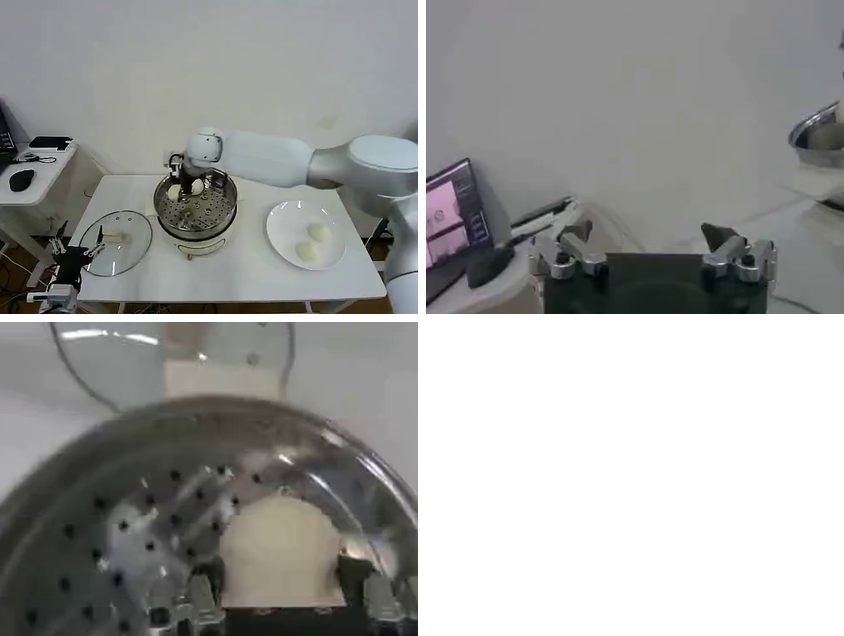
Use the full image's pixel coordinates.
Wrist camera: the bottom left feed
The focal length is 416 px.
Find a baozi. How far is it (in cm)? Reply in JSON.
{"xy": [279, 551], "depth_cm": 19.5}
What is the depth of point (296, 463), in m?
0.310
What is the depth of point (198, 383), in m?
0.272
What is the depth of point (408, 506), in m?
0.273
